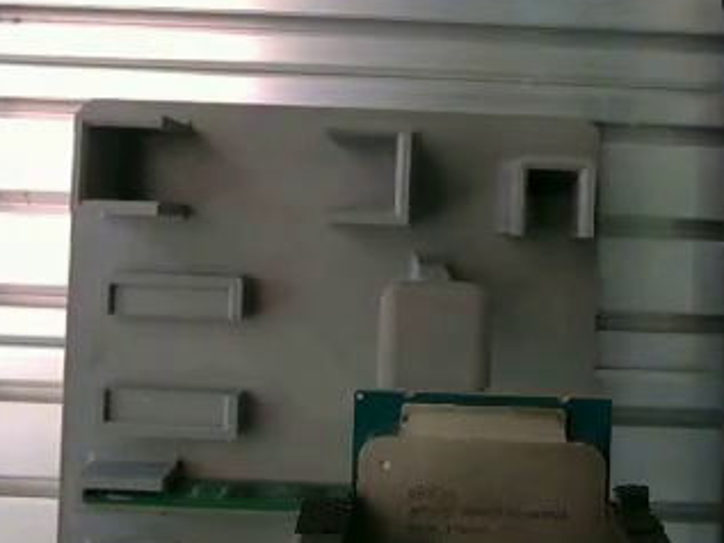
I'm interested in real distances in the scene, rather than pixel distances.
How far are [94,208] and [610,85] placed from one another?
0.215 m

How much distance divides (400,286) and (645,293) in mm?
177

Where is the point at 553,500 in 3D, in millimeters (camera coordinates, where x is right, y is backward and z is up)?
(33, -156, -39)

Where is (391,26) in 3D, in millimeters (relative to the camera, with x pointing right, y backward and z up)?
(13, -379, 105)

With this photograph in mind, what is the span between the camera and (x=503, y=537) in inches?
6.19

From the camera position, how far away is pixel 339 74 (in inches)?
15.01

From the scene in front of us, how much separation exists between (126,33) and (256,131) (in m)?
0.072

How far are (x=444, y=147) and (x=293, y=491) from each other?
6.06 inches

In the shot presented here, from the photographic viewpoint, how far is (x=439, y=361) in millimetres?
238

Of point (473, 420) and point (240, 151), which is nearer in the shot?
point (473, 420)

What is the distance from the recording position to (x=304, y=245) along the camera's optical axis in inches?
14.94

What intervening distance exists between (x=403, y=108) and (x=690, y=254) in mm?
137

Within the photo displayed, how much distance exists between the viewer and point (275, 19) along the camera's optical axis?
38.2cm

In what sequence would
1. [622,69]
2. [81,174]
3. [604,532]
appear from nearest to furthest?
[604,532]
[81,174]
[622,69]

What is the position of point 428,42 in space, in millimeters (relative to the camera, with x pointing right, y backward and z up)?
(28, -378, 98)

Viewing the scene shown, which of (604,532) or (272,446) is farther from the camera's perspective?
(272,446)

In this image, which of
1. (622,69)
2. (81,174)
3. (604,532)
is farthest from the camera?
(622,69)

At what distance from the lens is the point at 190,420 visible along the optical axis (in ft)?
1.236

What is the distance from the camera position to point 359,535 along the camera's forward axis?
0.159 metres

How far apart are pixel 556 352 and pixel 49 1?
26.2 cm

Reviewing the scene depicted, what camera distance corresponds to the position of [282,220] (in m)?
0.380

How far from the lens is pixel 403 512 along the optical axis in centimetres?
15.8
